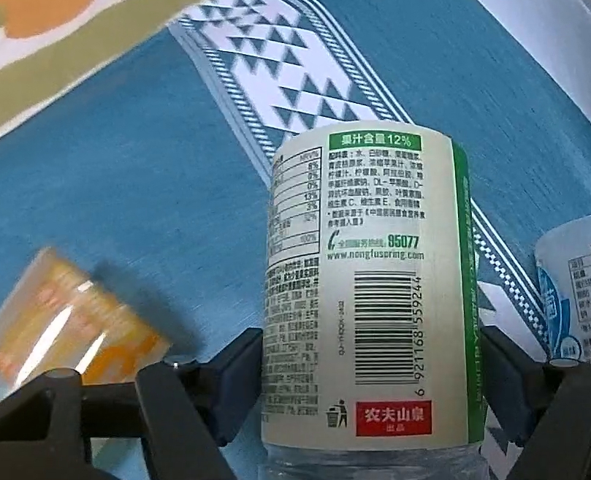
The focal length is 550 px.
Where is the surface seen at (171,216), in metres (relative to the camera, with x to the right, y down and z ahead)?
(-0.052, -0.009, 0.225)

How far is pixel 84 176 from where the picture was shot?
0.768 ft

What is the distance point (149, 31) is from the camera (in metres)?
0.48

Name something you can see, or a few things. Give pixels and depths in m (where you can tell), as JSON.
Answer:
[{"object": "orange clear cup", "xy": [55, 337]}, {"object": "blue cloth", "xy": [19, 235], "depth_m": 0.227}]

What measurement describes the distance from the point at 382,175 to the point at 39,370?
0.12m

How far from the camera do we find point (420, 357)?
121 millimetres

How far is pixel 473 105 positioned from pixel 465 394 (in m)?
0.15

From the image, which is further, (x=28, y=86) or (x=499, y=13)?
(x=28, y=86)

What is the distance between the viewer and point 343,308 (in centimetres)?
12.7

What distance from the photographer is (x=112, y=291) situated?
216mm

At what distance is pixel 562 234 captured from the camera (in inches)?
6.64

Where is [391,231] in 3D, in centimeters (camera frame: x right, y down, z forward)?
(2.3, -0.2, 13.1)

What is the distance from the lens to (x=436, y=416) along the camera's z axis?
0.382 ft

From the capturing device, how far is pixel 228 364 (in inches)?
4.75

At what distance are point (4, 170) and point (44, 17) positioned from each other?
359mm

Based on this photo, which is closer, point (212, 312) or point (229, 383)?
point (229, 383)

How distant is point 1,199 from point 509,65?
0.829 feet

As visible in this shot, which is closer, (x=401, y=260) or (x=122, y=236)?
(x=401, y=260)
